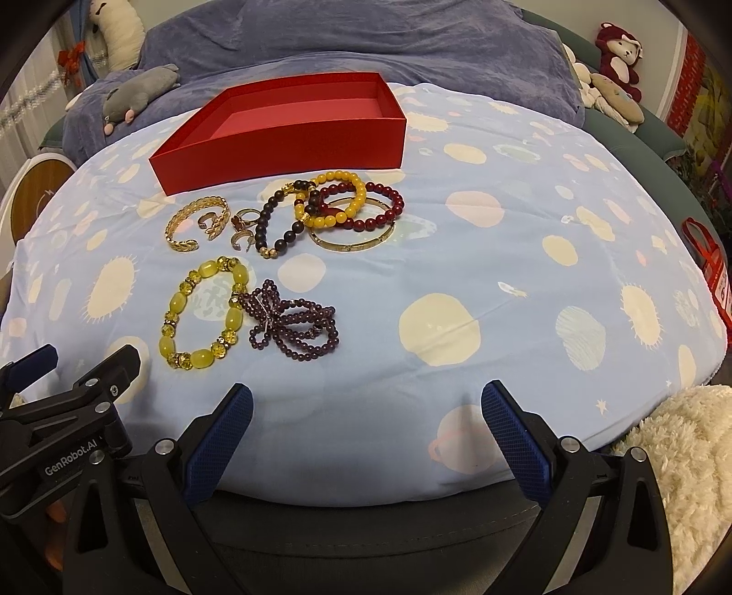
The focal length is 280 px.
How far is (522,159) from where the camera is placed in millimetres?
267

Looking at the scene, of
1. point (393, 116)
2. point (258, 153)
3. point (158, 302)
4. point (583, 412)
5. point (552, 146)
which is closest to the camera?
point (583, 412)

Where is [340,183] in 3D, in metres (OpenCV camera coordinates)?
(-0.022, -0.099, 0.211)

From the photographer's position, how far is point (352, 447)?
11.8 centimetres

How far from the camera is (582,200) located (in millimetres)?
235

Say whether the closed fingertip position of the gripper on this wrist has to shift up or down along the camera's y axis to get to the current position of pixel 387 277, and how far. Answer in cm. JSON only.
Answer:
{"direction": "up", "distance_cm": 5.5}

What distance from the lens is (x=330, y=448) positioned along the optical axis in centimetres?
11.8

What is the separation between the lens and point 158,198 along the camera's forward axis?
22.1cm

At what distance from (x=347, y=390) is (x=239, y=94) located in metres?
0.46

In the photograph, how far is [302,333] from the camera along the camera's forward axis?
14.8 cm

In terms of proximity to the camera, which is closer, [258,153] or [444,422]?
[444,422]

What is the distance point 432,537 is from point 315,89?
0.51 m

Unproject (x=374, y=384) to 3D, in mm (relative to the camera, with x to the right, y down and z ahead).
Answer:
(3, 37, 134)

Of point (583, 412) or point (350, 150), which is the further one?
point (350, 150)

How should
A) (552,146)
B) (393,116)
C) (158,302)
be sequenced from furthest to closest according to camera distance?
(552,146) → (393,116) → (158,302)

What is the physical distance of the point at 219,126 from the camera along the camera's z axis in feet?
1.01

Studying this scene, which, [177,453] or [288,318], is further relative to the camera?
[288,318]

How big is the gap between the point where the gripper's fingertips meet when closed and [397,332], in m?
0.03

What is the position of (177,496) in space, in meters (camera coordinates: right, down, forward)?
(-0.046, 0.045, 0.045)

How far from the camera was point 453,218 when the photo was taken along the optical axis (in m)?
0.20

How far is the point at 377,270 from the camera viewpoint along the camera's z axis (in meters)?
0.17

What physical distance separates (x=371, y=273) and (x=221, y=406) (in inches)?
4.43

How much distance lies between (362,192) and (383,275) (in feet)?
0.24

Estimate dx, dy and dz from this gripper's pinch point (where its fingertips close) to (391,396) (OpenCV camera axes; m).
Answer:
(0.010, 0.006, 0.002)

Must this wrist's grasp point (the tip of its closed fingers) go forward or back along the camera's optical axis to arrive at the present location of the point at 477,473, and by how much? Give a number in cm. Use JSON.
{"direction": "back", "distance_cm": 1.8}

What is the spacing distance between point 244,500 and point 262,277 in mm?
130

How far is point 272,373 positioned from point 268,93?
425 mm
